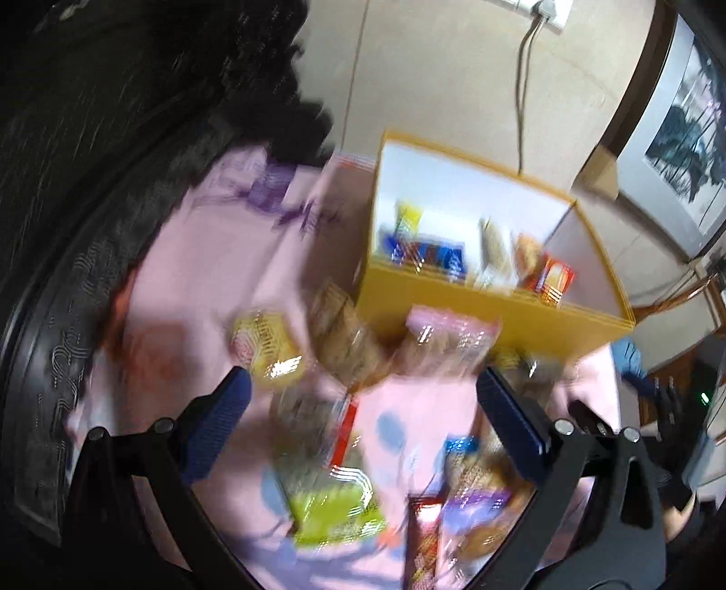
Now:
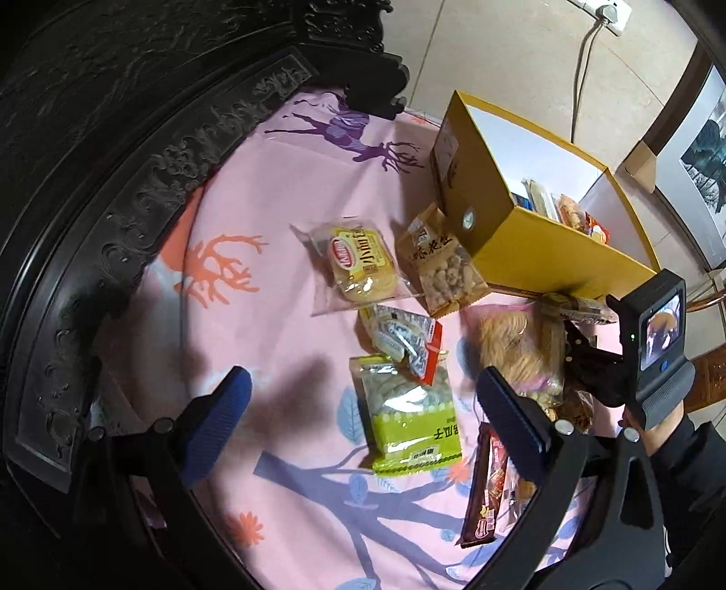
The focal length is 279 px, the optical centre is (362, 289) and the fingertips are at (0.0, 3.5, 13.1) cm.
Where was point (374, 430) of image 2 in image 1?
[293, 507]
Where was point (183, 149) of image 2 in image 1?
[104, 249]
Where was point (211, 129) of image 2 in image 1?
[129, 221]
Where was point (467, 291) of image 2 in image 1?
[371, 372]
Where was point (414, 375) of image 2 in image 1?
[323, 459]
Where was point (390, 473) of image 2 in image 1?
[312, 544]
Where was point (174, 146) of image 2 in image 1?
[96, 246]
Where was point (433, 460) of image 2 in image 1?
[353, 534]
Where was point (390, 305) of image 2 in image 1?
[301, 388]
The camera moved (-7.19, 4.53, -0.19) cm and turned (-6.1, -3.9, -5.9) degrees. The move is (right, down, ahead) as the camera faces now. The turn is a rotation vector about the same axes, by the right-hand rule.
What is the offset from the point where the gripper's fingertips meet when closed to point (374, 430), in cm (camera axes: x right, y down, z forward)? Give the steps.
Match in image 1: (293, 507)
Lens distortion: too large to triangulate
Estimated depth ≈ 19.4 cm
Right of the camera ≈ 1.0 cm
Down from the camera ≈ 10.8 cm
Offset = (right, down, depth) - fingertips = (1.0, 10.8, 19.4) - (0.0, 3.5, 13.1) = (1.0, 7.3, 6.3) cm
Would the fingertips close on that exact spot? no
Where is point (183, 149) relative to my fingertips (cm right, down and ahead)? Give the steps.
Match in image 1: (104, 249)
Lens distortion: too large to triangulate
Estimated depth ≈ 19.8 cm
Right of the camera ≈ -16.7 cm
Down from the camera ≈ -13.1 cm
Offset = (right, down, depth) - fingertips = (-16.7, -13.1, 19.8) - (0.0, 3.5, 13.1) = (-16.7, -16.6, 6.7) cm
Would the fingertips close on that exact spot? no
